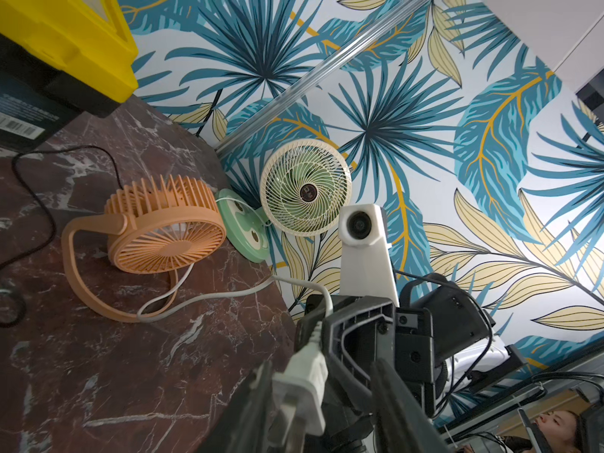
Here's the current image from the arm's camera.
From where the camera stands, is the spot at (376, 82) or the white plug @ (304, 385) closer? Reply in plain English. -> That's the white plug @ (304, 385).
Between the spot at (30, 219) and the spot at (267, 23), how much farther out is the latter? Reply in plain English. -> 37.2cm more distance.
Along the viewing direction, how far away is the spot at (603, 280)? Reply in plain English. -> 55.3cm, roughly.
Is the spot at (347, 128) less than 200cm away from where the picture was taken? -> Yes
